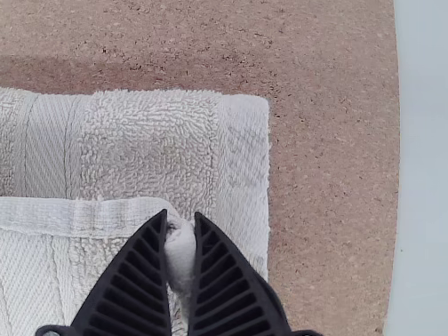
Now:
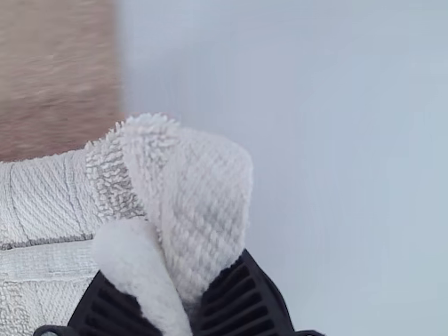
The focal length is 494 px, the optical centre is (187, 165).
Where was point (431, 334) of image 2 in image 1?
out of view
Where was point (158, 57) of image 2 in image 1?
[421, 119]
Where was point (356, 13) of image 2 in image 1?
out of view
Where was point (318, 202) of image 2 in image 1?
out of view
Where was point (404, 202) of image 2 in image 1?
out of view
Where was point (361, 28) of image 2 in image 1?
out of view
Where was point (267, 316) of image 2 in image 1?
on the gripper
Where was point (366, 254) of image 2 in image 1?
out of view
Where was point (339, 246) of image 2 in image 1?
out of view
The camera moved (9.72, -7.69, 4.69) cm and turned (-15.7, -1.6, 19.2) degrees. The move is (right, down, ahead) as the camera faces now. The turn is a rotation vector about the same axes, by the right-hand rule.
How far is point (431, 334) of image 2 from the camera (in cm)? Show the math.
In image 1: out of view, so can't triangulate
Estimated depth ~ 13.2 cm
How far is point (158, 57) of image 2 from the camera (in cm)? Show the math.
In image 1: (421, 119)
Lens distortion: too large to triangulate
Estimated depth ~ 13.1 cm
